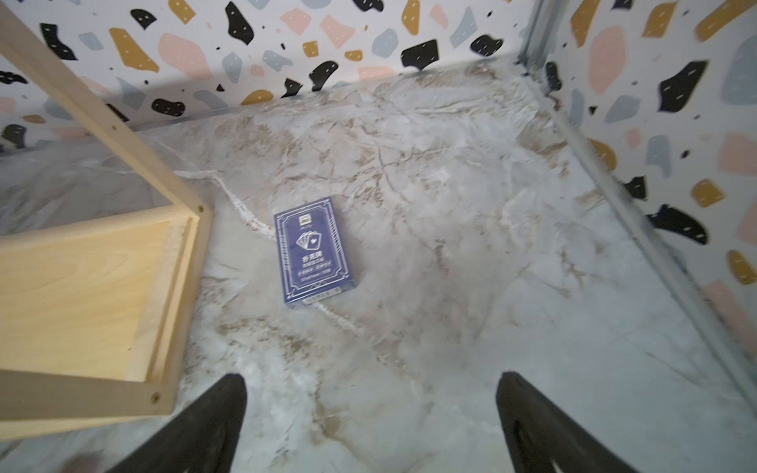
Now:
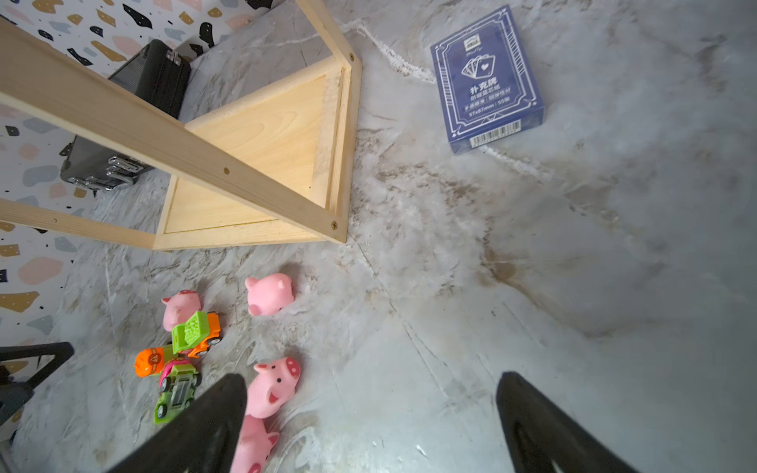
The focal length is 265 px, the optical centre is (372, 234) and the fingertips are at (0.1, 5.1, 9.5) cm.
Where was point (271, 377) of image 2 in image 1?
out of view
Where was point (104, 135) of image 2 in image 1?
out of view
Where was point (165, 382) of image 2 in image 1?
out of view
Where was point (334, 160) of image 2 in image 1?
[166, 316]
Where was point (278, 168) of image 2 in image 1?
[87, 324]
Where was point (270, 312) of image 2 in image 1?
out of view
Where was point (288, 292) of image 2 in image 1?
out of view
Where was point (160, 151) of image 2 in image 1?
out of view
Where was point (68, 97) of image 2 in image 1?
out of view
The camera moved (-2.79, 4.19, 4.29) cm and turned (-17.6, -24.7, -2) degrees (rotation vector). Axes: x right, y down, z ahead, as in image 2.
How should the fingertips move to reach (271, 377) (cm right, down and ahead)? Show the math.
Match in image 1: out of view, so can't triangulate
Depth by eye ≈ 20.6 cm
Right of the camera ≈ -7.9 cm
Down from the camera ≈ 10.4 cm
Offset = (right, down, depth) − fingertips = (-7.9, 10.4, 20.6) − (0.1, 5.1, 9.5) = (-8.0, 5.3, 11.1) cm
Between the fingers? no
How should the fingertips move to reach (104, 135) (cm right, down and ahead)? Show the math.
Match in image 1: out of view, so can't triangulate
Depth by eye ≈ 9.9 cm
Right of the camera ≈ -10.1 cm
Down from the camera ≈ -3.5 cm
Offset = (right, down, depth) − fingertips = (-10.1, -3.5, 9.9) − (0.1, 5.1, 9.5) = (-10.2, -8.6, 0.4) cm
Between the fingers? no
